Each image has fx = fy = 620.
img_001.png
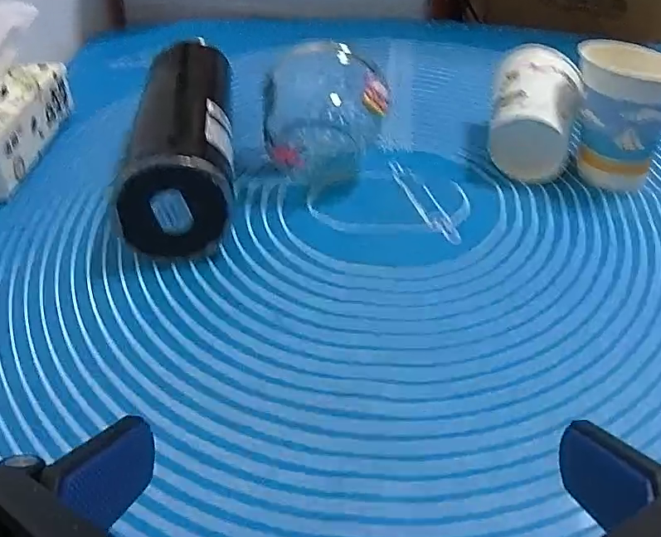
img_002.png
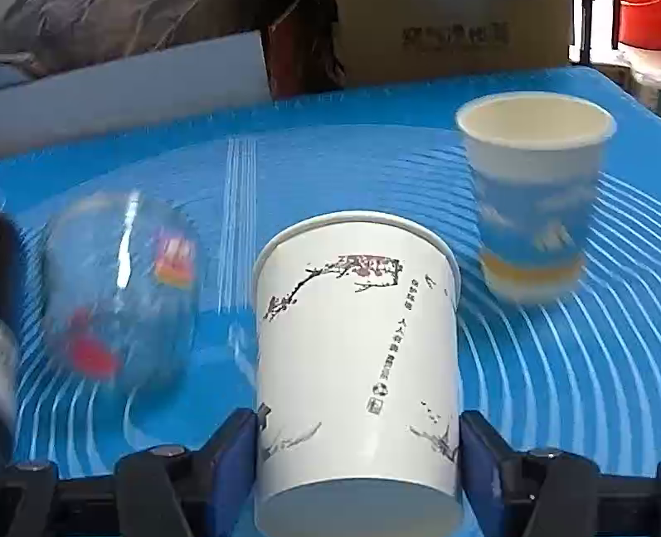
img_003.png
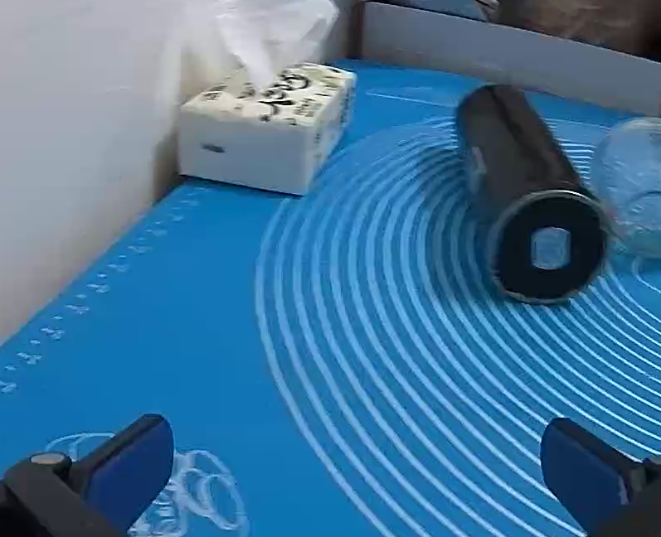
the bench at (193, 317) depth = 29.2 centimeters
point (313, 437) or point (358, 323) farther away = Point (358, 323)
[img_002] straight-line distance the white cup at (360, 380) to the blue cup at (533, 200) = 14.8 centimeters
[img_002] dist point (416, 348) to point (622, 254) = 21.8 centimeters
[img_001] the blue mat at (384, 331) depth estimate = 29.6 centimeters
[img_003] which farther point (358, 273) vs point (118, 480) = Point (358, 273)
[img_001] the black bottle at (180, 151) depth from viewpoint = 30.7 centimeters
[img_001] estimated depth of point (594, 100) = 35.0 centimeters
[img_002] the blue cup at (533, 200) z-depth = 24.9 centimeters
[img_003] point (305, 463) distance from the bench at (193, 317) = 10.1 centimeters
